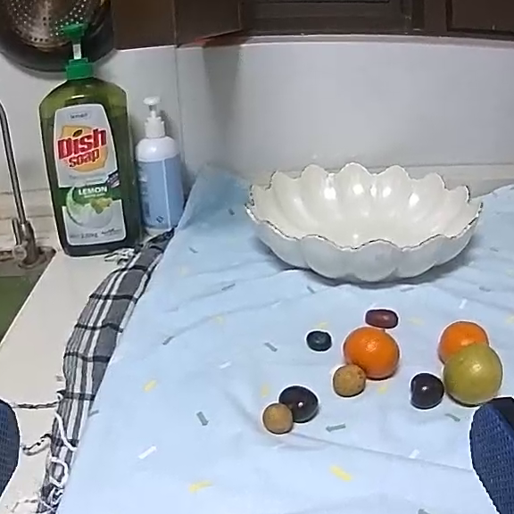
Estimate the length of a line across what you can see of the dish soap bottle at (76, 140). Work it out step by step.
Real size: about 11.0 cm
Edge pixels: (44, 145), (130, 132)
Size in the image = sqrt((130 - 44)^2 + (145 - 132)^2) = 87 px
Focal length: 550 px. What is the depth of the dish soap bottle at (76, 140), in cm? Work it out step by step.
Depth = focal length * real size / size in the image = 550 * 11.0 / 87 = 69.5 cm
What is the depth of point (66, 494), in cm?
33.3
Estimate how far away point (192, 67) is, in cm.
73.0
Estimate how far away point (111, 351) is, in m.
0.503
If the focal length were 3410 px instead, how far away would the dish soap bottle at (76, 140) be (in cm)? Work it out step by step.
Depth = focal length * real size / size in the image = 3410 * 11.0 / 87 = 431.1 cm
